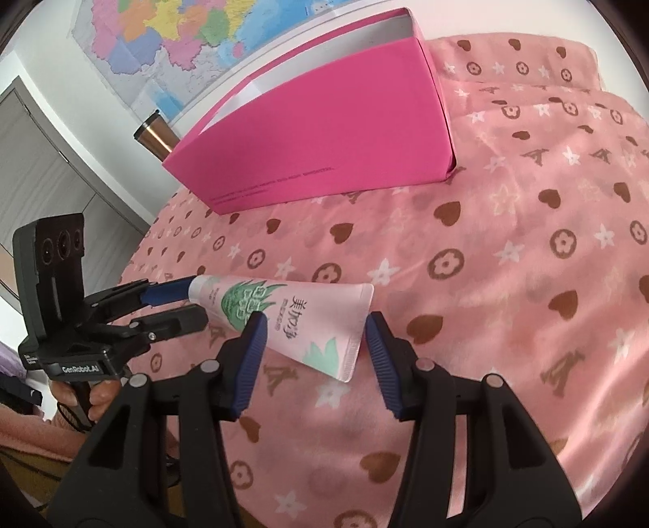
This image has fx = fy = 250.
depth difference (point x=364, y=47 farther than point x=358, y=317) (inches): 5.3
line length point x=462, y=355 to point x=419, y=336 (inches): 1.0
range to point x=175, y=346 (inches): 8.0
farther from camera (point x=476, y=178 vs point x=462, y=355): point x=476, y=178
